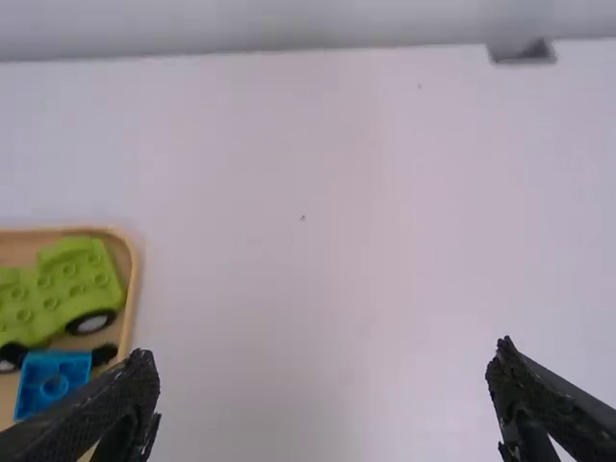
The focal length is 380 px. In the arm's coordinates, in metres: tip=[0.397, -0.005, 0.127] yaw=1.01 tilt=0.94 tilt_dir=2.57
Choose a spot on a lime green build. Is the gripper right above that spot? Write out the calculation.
Lime green build: pixel (83, 279)
Going straight down, the gripper lands at: (314, 406)
Offset right in the picture ≈ -0.150 m
Offset up in the picture ≈ 0.073 m
Picture right, in the arm's axes = (cos(yaw), sin(yaw)) = (cos(1.01), sin(1.01)) = (0.532, 0.847)
Picture up, in the arm's axes = (-sin(yaw), cos(yaw)) = (-0.847, 0.532)
Move = offset right * picture right + offset up * picture up = -0.150 * (0.532, 0.847) + 0.073 * (-0.847, 0.532) = (-0.142, -0.088) m
Goal = tip + move = (0.397, -0.005) + (-0.142, -0.088) = (0.255, -0.093) m
Length of the move = sqrt((-0.142)^2 + (-0.088)^2) = 0.167 m
Lined up (within 0.02 m)? 0.167 >= 0.02, so no
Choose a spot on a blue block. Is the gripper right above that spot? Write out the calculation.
Blue block: pixel (52, 382)
Going straight down, the gripper lands at: (314, 406)
Offset right in the picture ≈ -0.152 m
Offset up in the picture ≈ 0.011 m
Picture right, in the arm's axes = (cos(yaw), sin(yaw)) = (cos(1.01), sin(1.01)) = (0.532, 0.847)
Picture up, in the arm's axes = (-sin(yaw), cos(yaw)) = (-0.847, 0.532)
Move = offset right * picture right + offset up * picture up = -0.152 * (0.532, 0.847) + 0.011 * (-0.847, 0.532) = (-0.090, -0.123) m
Goal = tip + move = (0.397, -0.005) + (-0.090, -0.123) = (0.307, -0.128) m
Length of the move = sqrt((-0.090)^2 + (-0.123)^2) = 0.152 m
Lined up (within 0.02 m)? 0.152 >= 0.02, so no
